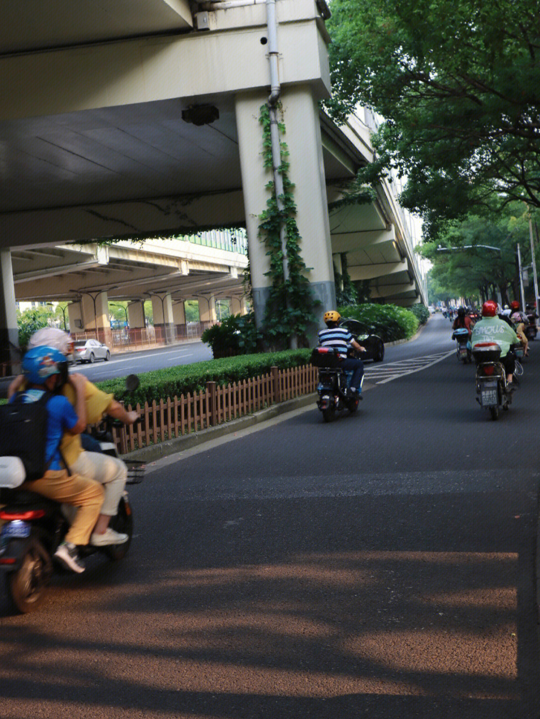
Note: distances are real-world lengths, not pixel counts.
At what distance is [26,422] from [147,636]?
4.10 feet

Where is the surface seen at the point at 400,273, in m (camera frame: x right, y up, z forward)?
(9.69, 6.43, 64.14)

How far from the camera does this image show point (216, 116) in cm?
1666

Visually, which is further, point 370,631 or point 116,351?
point 116,351

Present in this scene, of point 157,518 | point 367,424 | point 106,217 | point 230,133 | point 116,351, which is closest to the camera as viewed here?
point 157,518

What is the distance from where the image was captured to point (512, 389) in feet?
37.6

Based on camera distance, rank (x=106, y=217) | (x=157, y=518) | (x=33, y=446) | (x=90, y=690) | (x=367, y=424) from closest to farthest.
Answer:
(x=90, y=690)
(x=33, y=446)
(x=157, y=518)
(x=367, y=424)
(x=106, y=217)

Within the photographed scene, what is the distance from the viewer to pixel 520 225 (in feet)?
175

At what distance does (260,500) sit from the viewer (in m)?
7.00

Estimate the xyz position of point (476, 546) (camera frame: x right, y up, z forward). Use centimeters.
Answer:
(127, -115, 530)

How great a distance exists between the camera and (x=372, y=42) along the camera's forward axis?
2037 centimetres

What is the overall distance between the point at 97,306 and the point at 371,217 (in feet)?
122

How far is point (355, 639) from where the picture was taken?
3.91 meters

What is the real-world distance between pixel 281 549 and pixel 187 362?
26.6 metres

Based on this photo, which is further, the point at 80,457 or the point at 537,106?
the point at 537,106

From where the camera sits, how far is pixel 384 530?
19.1 ft

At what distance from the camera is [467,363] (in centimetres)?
2165

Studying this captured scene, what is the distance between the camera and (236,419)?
12022 mm

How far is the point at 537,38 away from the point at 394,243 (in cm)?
2562

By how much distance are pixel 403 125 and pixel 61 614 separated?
1946 centimetres

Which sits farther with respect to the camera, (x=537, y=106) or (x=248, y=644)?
(x=537, y=106)

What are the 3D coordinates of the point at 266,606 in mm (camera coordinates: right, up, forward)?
(-18, -1271, 4438)

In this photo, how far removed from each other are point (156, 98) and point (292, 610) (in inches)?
515
